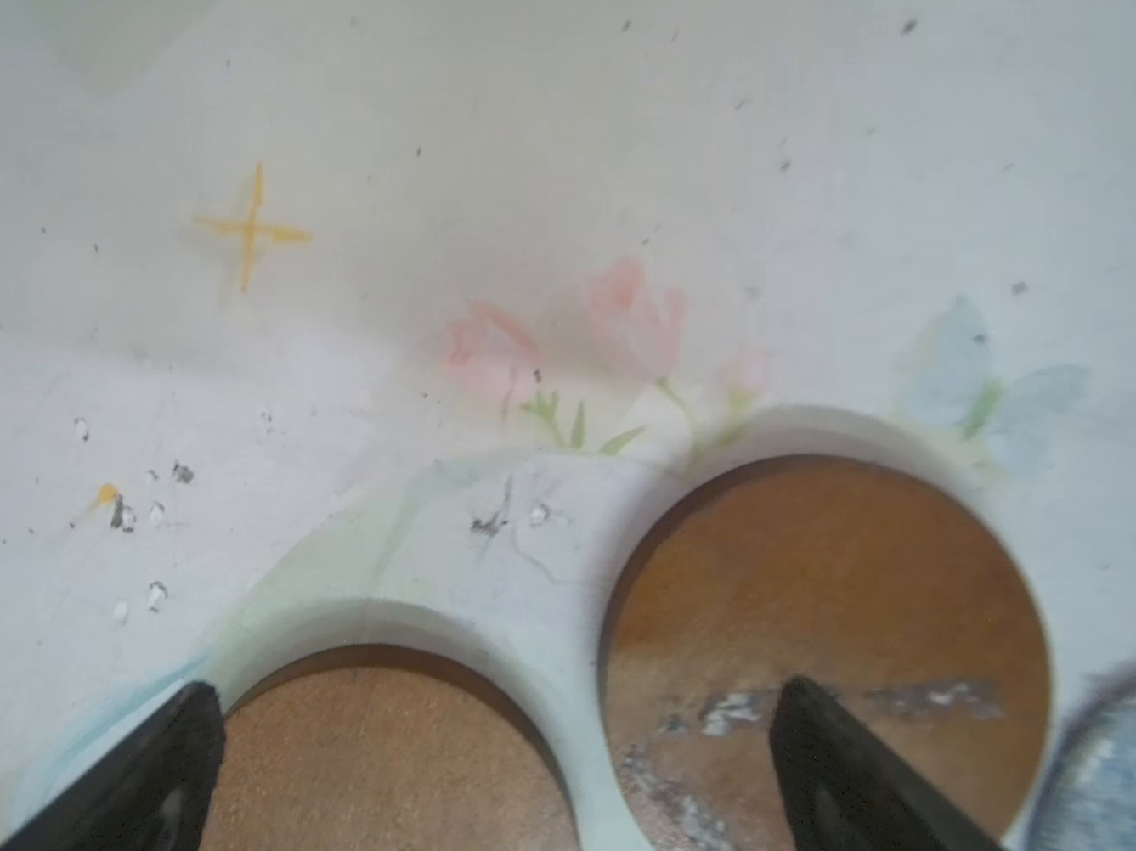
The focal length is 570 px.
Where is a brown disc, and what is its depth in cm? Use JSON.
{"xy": [818, 567], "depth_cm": 13.9}
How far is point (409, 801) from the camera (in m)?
0.142
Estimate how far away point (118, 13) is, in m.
0.148
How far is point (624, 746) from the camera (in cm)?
14.0
